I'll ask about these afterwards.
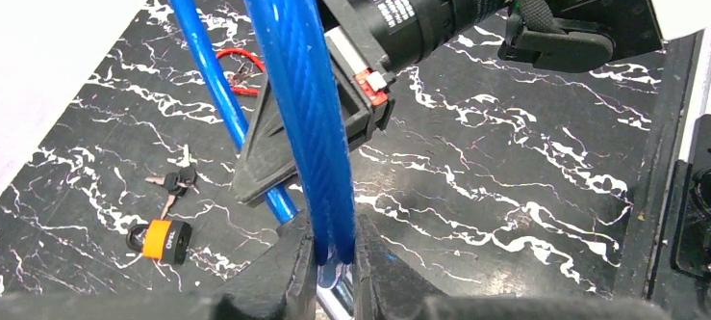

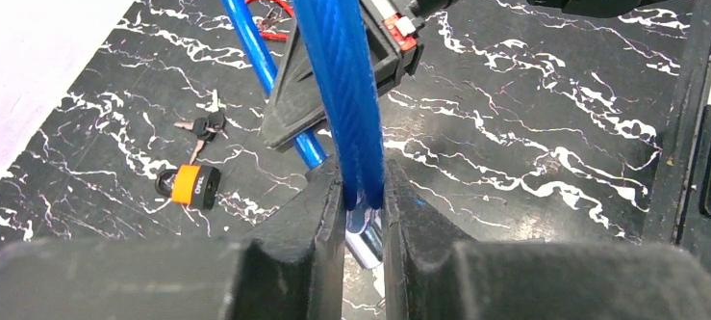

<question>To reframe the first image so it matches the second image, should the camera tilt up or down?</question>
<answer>down</answer>
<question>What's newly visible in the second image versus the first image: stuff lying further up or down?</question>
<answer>down</answer>
